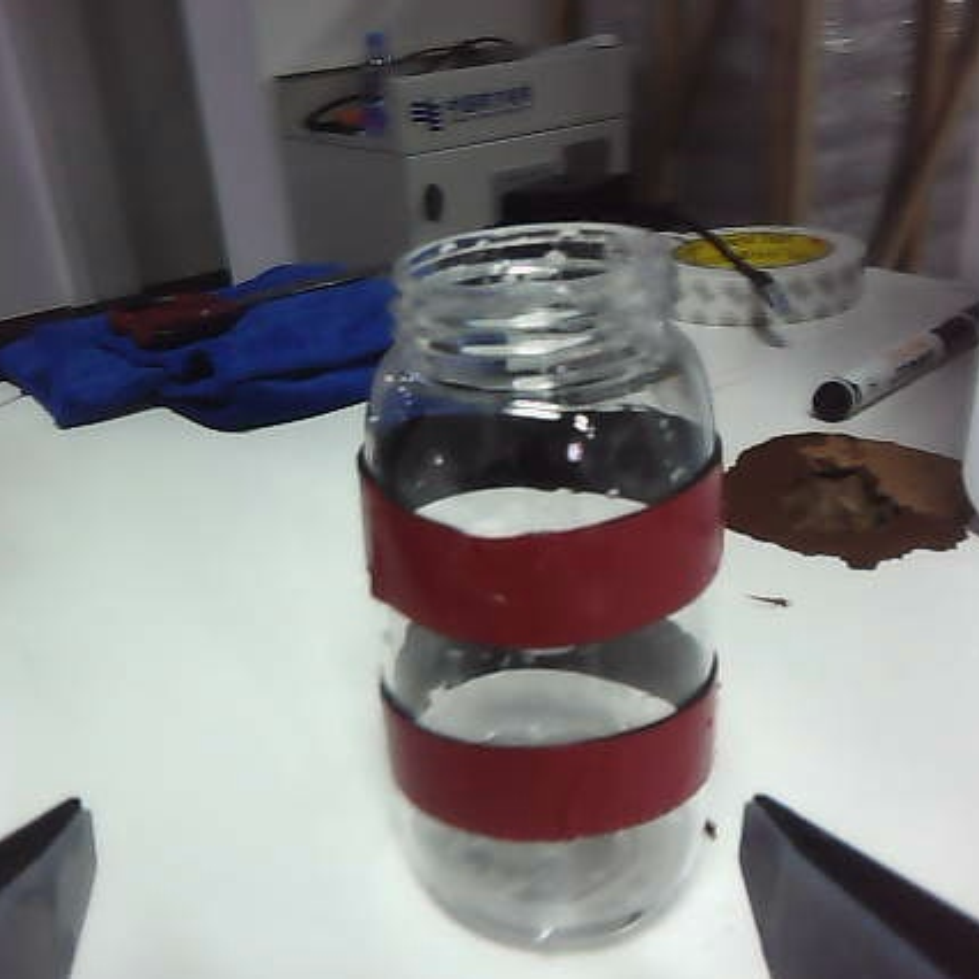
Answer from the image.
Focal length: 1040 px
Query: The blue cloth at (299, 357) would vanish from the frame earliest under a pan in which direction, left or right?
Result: right
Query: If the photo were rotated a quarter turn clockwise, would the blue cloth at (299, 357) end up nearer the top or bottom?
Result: top
